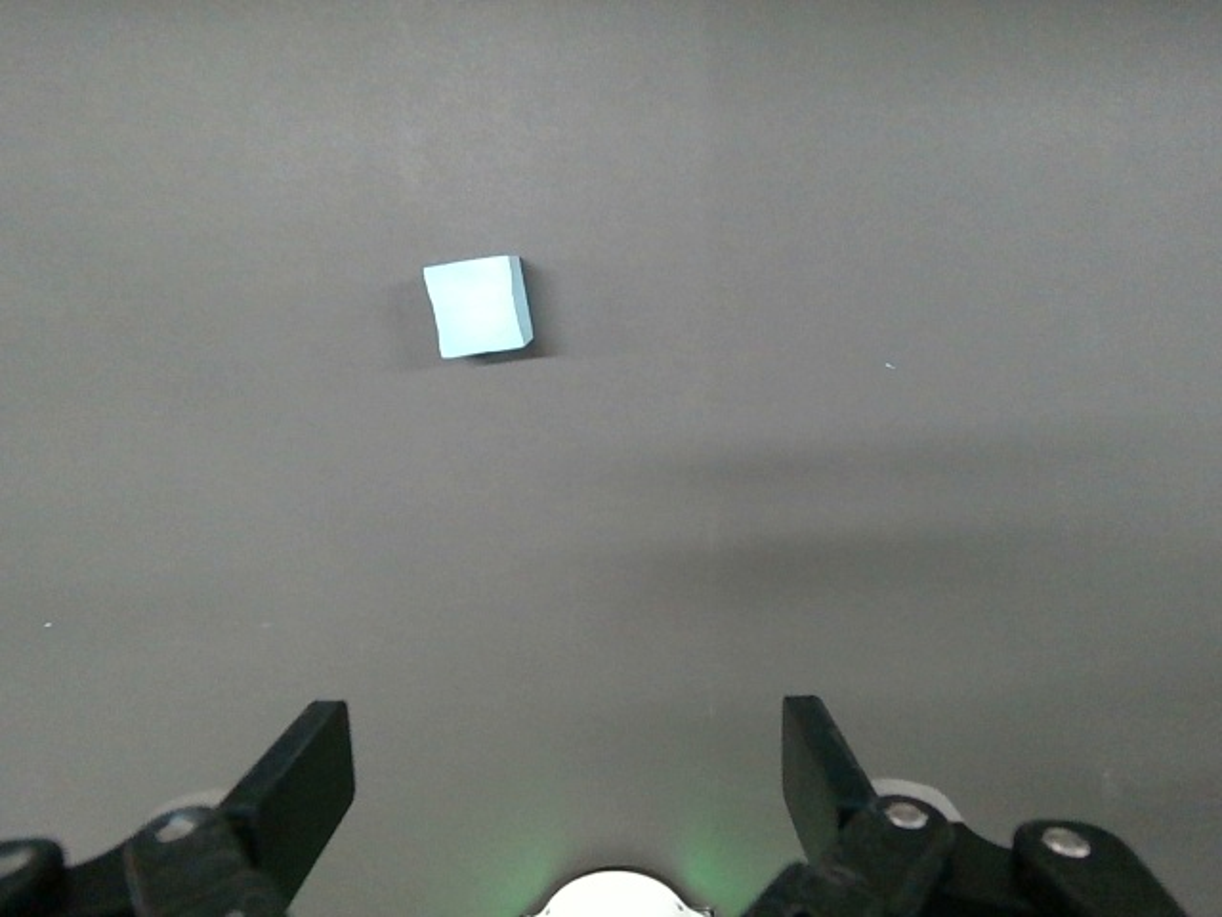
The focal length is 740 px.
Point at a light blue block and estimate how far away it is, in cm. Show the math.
Pixel: (482, 310)
Opposite edges: (471, 261), (486, 351)
Span in the image = √((486 - 471)² + (351 - 261)²) = 91 px
True span ≈ 6.0 cm
Depth = focal length · true span / span in the image = 740 · 6.0 / 91 = 48.8 cm
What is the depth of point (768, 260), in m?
0.544
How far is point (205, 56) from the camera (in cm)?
50.9
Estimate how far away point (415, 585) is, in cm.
61.2
